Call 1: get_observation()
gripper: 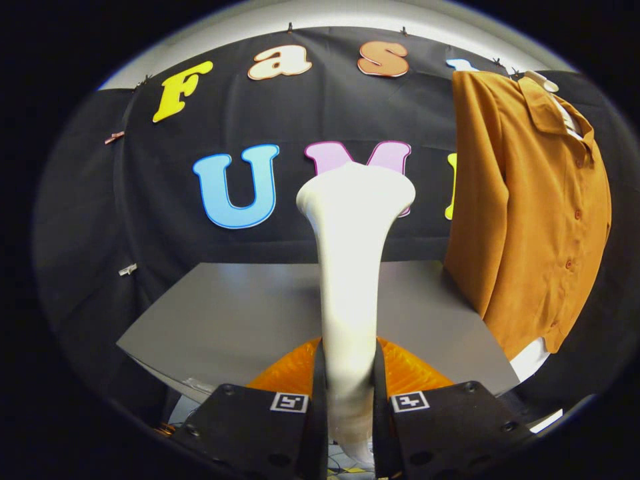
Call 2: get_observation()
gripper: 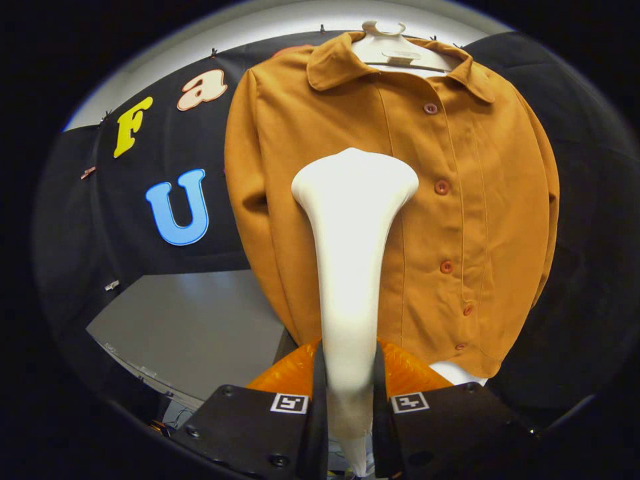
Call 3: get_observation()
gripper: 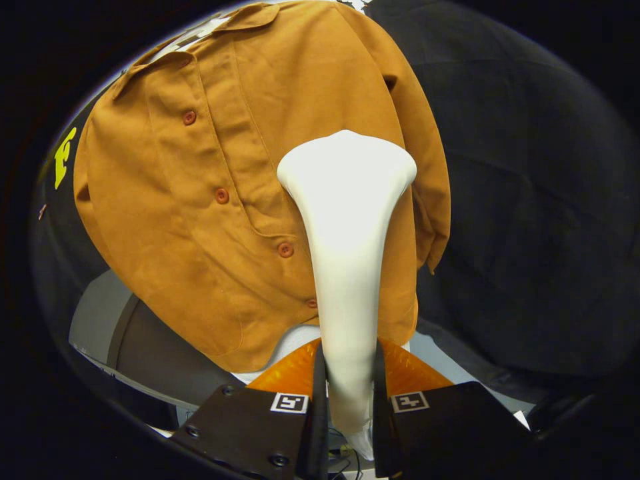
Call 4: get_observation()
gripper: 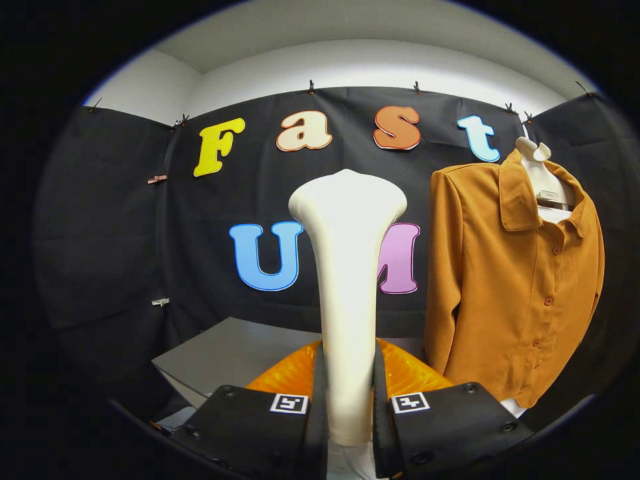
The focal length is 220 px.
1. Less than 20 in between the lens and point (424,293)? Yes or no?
No.
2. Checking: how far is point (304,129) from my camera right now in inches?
Approximately 32.3 in.
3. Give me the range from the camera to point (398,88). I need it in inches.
Approximately 29.7 in.
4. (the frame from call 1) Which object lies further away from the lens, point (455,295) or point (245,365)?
Point (455,295).
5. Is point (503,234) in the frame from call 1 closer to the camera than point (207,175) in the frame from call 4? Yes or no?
Yes.
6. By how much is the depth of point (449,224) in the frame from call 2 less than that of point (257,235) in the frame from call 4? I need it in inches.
26.0 in.
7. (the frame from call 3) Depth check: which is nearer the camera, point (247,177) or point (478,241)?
Point (247,177).
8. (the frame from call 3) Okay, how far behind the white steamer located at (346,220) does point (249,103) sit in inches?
Approximately 1.0 in.
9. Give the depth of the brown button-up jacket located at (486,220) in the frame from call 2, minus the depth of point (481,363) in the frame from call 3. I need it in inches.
-18.6 in.
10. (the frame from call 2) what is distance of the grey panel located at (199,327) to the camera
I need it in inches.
Approximately 10.5 in.
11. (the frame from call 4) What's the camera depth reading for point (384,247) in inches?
Approximately 30.6 in.
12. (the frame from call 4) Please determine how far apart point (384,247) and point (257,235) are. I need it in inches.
Approximately 19.5 in.
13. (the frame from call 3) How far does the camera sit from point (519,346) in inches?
Approximately 16.4 in.
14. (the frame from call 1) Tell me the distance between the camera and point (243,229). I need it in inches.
Approximately 29.1 in.
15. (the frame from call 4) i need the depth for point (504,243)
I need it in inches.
Approximately 9.1 in.
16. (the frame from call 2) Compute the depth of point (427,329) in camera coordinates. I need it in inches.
Approximately 9.0 in.
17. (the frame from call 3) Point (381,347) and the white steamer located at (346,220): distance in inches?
Approximately 3.6 in.
